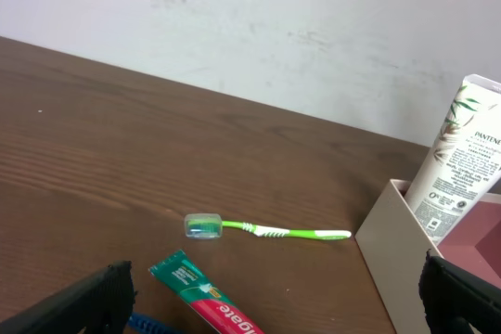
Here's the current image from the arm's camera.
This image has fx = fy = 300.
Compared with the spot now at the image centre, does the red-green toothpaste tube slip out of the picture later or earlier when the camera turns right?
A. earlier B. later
A
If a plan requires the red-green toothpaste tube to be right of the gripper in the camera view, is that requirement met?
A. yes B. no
B
